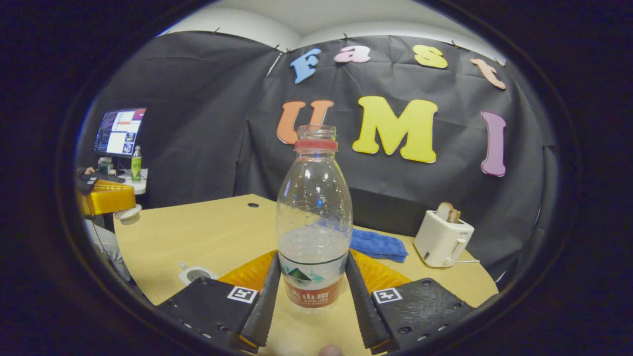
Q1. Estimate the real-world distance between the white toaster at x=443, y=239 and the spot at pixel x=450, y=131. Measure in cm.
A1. 46.7

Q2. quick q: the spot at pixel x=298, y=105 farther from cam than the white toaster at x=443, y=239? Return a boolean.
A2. true

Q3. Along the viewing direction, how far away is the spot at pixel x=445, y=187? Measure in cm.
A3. 47.5

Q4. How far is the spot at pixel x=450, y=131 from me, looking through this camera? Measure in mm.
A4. 454

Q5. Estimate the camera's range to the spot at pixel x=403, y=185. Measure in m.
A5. 0.577

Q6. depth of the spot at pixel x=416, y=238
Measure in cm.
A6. 49.8

